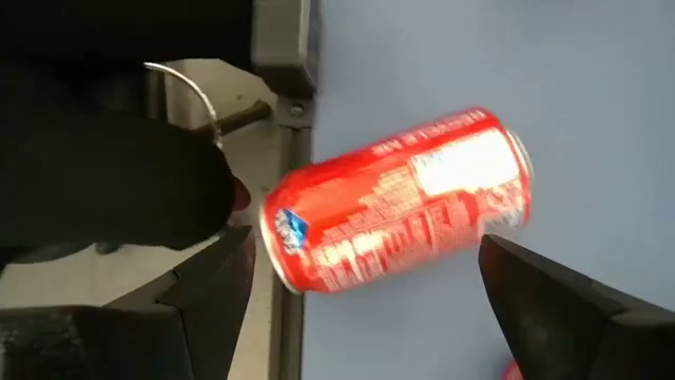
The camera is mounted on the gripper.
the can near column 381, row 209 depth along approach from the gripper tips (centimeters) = 3
